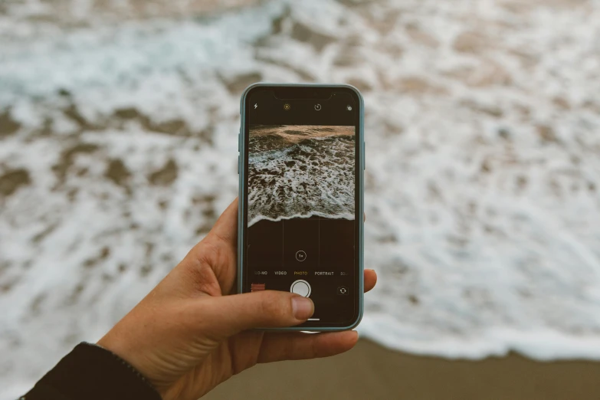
depth from camera for the smartphone
Give it in mm.
352 millimeters

Give me the range from the camera to the phone case. Give it in mm.
350 millimeters

From the camera, how far is the surface at 431,304 in mm?
464 millimeters

Estimate how far from the lens the surface at 476,312 is. Give it in mm.
458 millimeters

